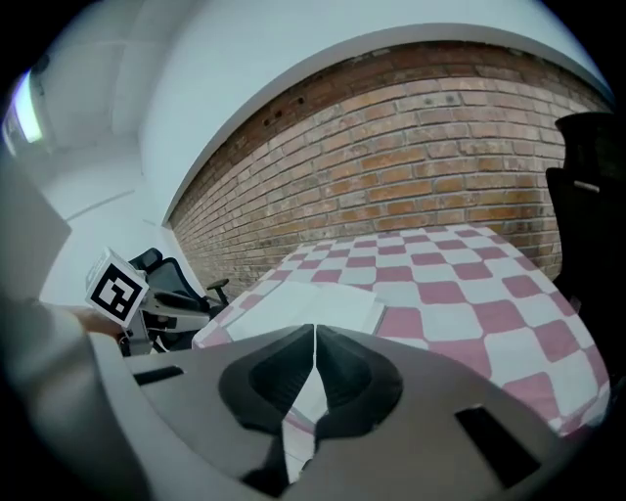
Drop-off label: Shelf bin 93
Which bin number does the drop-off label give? The label gives bin number 93.
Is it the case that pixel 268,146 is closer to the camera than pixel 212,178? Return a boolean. true
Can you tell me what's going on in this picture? A wide-angle view from a gripper shows a table with a pink and white checkered cloth and a flat white object on it, beside a brick wall with dark office chairs nearby.
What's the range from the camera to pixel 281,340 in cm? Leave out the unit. 7.8
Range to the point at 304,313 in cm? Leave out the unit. 28.4
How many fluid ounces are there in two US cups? 16 fluid ounces
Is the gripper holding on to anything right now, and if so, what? Nothing, it looks empty.
